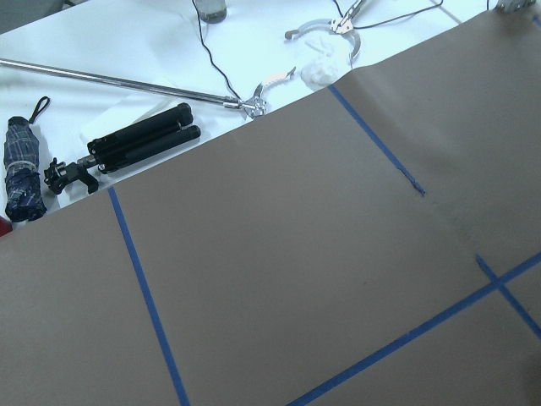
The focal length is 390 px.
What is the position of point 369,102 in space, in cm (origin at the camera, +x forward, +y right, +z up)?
(64.1, 16.1, 16.7)

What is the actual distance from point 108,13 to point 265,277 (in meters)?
0.72

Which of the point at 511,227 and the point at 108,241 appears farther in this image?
the point at 108,241

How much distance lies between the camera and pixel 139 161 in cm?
69.0

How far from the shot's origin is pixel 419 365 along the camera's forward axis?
1.482 ft

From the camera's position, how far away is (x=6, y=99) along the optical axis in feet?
2.59

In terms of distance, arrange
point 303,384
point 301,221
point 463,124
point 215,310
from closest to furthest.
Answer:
point 303,384, point 215,310, point 301,221, point 463,124

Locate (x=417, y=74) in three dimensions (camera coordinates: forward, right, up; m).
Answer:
(0.659, 0.245, 0.219)

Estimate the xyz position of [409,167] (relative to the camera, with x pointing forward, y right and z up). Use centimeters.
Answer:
(57.8, 20.4, 5.6)

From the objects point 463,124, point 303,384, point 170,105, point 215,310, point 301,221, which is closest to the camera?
point 303,384

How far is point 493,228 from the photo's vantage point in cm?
52.1

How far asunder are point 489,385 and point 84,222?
570mm

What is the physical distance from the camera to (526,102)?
24.13 inches

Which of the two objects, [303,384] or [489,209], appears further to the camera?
[489,209]

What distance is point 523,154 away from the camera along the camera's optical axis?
0.57 metres

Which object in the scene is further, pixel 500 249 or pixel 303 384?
pixel 500 249

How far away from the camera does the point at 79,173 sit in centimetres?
68.2

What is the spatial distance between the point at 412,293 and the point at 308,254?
140 millimetres

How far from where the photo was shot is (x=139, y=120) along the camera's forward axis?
722 mm

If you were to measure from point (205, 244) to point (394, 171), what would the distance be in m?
0.29

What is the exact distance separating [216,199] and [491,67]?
50.3cm

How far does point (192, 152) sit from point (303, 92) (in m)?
0.26

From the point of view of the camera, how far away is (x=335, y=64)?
768mm
